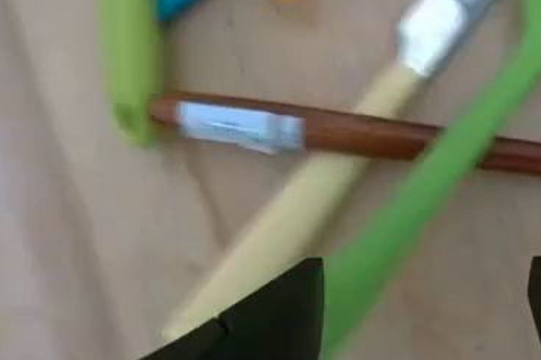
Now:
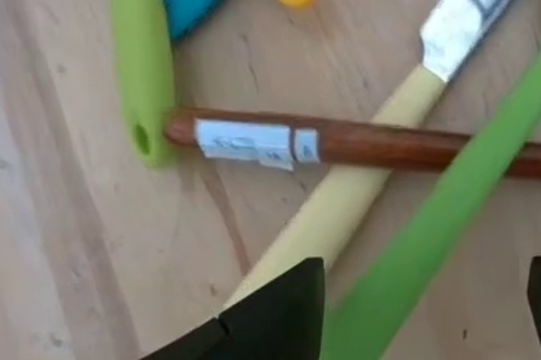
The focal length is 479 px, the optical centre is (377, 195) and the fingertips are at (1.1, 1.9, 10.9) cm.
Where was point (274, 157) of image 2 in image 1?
[256, 141]
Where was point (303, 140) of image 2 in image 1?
[288, 127]
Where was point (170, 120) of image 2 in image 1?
[156, 101]
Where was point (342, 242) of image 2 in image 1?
[319, 226]
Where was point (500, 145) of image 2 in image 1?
[470, 138]
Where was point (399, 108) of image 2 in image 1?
[377, 99]
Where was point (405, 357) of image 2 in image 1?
[374, 334]
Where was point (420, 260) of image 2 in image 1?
[393, 243]
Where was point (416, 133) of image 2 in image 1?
[393, 124]
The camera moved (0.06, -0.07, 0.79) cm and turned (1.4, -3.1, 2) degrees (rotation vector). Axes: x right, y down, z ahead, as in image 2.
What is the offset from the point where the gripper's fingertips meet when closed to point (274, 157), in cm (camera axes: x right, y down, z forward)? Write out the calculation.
In image 1: (256, 141)
Lens distortion: small
With the camera's turn undone = (256, 141) rotated by (-1.4, 3.1, -2) degrees = (282, 157)
Disparity in x = 282 − 274 = 8 px, too small to triangulate
Depth ≈ 13.3 cm
Right of the camera = (x − centre x) × depth / focal length = (274 − 377) × 13.3 / 479 = -2.9 cm
Down from the camera = (y − centre y) × depth / focal length = (157 − 195) × 13.3 / 479 = -1.1 cm
Offset = (right, down, depth) − fingertips = (-2.9, -1.1, 13.3) − (1.1, 1.9, 10.9) = (-4.0, -3.0, 2.4) cm
If I closed now, would that point be between the fingertips? no
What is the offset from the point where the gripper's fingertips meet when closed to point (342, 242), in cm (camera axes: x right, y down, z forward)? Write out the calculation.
In image 1: (319, 226)
Lens distortion: small
With the camera's turn undone = (319, 226) rotated by (-1.4, 3.1, -2) degrees = (346, 239)
Disparity in x = 346 − 342 = 4 px, too small to triangulate
Depth ≈ 13.8 cm
Right of the camera = (x − centre x) × depth / focal length = (342 − 377) × 13.8 / 479 = -1.0 cm
Down from the camera = (y − centre y) × depth / focal length = (242 − 195) × 13.8 / 479 = 1.4 cm
Offset = (right, down, depth) − fingertips = (-1.0, 1.4, 13.8) − (1.1, 1.9, 10.9) = (-2.1, -0.5, 2.9) cm
If I closed now, would that point be between the fingertips? no
